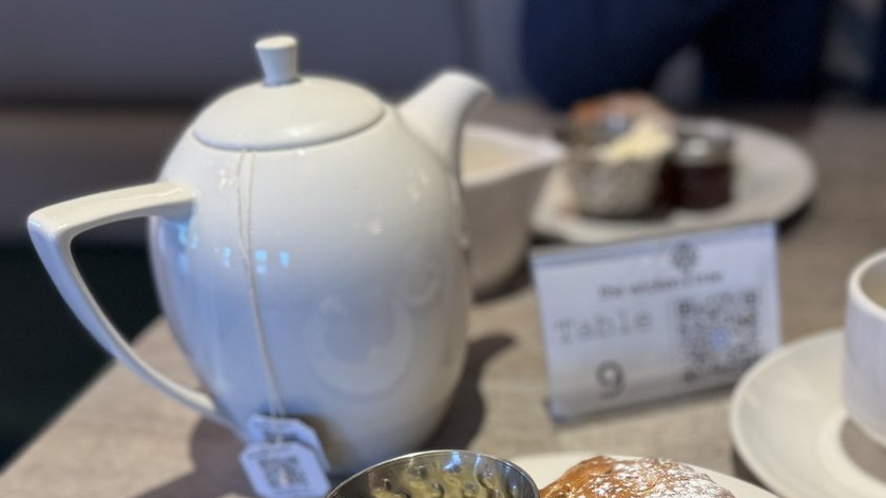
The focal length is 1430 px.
From the viewpoint of this shot, is the table number card under 390 millimetres away? Reply YES or NO. NO
What's the range from the camera to the tea bag string (mm)? 504 millimetres
The spot at pixel <530, 416> or the white jug at <303, 255>: which one is farther away from the camera? the spot at pixel <530, 416>
Depth estimate for the background plate at <752, 194>, please. [mm] 793 millimetres
Looking at this photo, is the spot at pixel <800, 295> or the spot at pixel <113, 476> farther from where the picture was taken? the spot at pixel <800, 295>
Distance from the table number card at <655, 315> to the tea bag string at <252, 283> (mm)? 175 millimetres
the depth at the spot at pixel <580, 80> (mm)? 956 millimetres
Say how far the background plate at <752, 194> is from the white jug at <303, 255>. [mm] 350 millimetres
